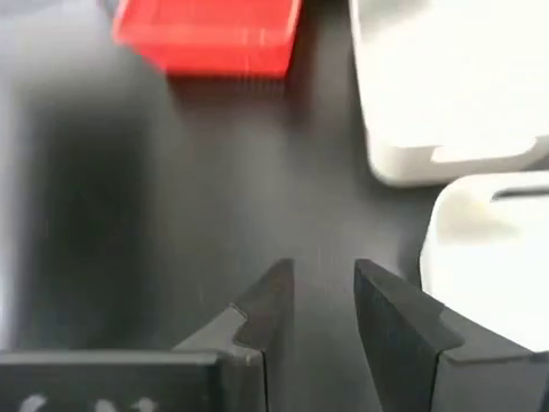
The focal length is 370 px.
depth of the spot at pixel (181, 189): 12.3 inches
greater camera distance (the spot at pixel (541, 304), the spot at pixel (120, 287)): the spot at pixel (120, 287)
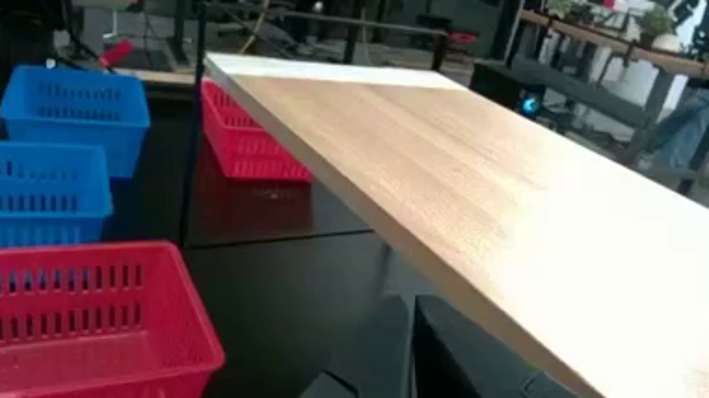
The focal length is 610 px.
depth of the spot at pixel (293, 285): 17.5 inches
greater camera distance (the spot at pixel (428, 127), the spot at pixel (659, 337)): the spot at pixel (428, 127)
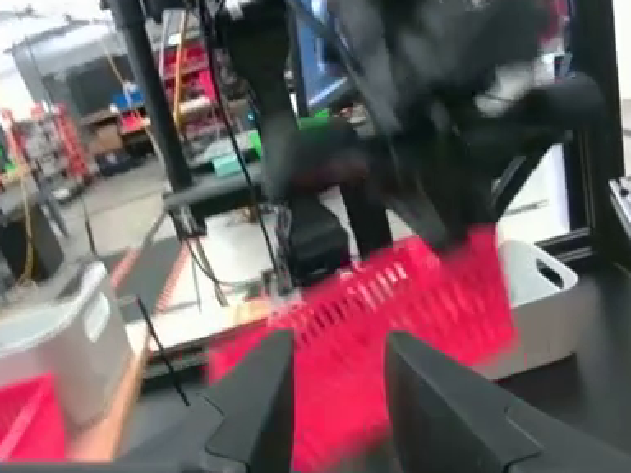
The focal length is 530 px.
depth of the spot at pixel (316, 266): 23.1 inches
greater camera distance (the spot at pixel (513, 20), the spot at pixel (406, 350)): the spot at pixel (513, 20)
